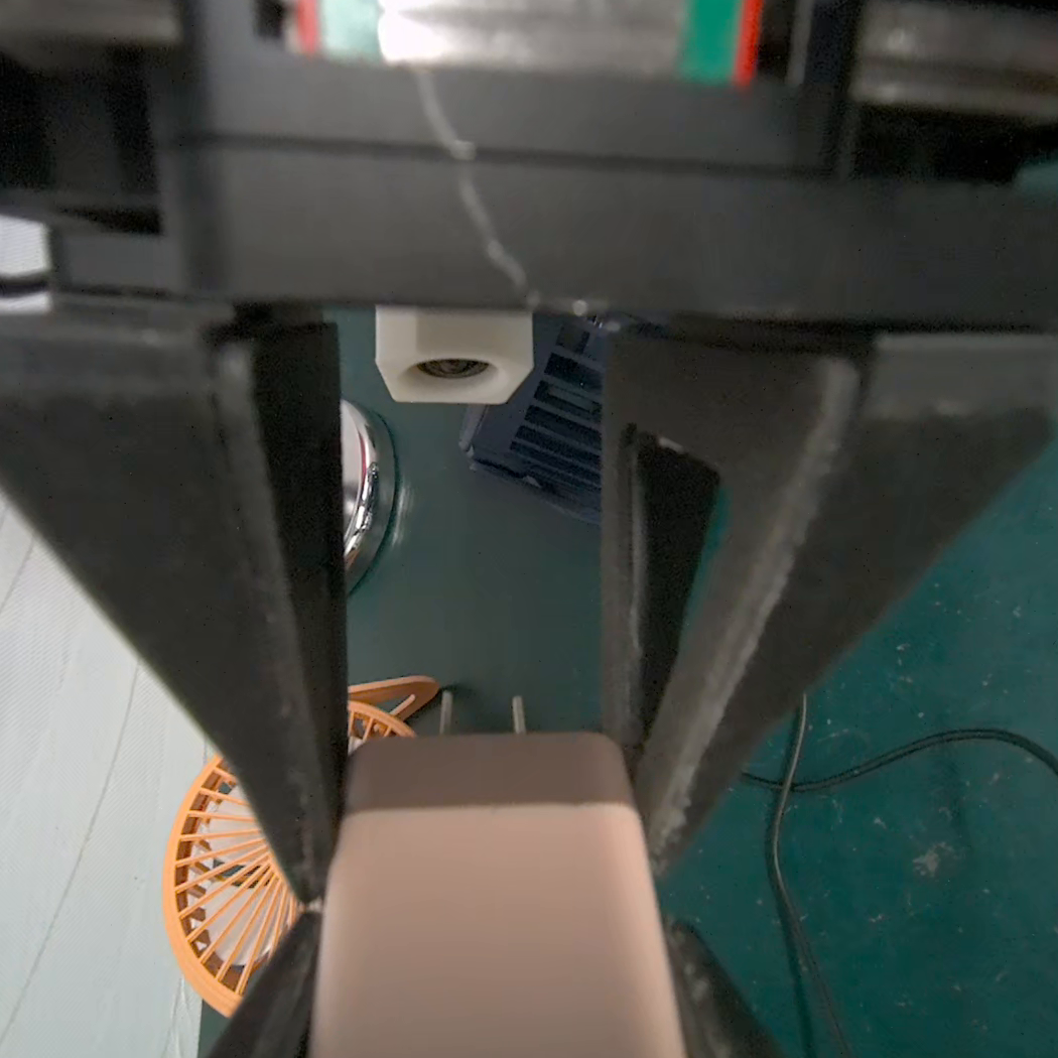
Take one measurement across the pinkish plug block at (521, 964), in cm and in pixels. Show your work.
True span ≈ 4.0 cm
Edges: (317, 964), (669, 964)
Span in pixels = 669 - 317 = 352 px
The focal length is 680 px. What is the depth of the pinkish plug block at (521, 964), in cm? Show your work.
Depth = focal length × true span / span in pixels = 680 × 4.0 / 352 = 7.7 cm
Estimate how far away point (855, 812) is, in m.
0.247
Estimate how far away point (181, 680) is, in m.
0.066
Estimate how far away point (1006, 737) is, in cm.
22.4
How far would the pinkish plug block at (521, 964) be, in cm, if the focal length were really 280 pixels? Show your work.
Depth = focal length × true span / span in pixels = 280 × 4.0 / 352 = 3.2 cm
